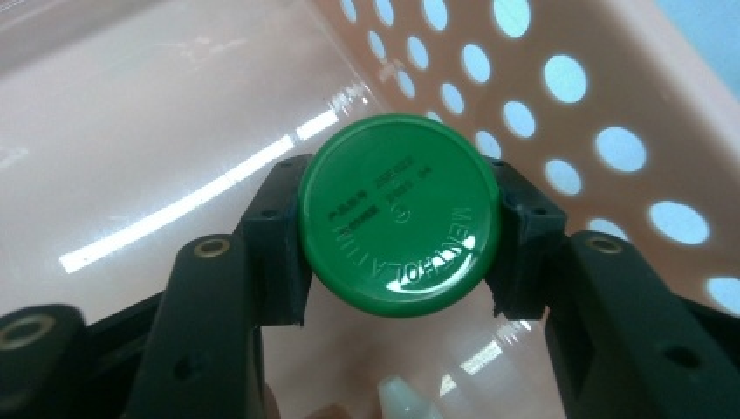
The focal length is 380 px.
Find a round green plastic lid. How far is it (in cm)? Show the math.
Position in the image: (398, 213)
Edges: (299, 216), (500, 216)
Apparent size = 500 - 299 = 201 px
Actual size ≈ 3.5 cm
Distance from the camera = focal length * actual size / apparent size = 380 * 3.5 / 201 = 6.6 cm
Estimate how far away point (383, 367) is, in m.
0.119
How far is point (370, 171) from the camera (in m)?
0.069
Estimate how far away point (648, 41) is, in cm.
5.2
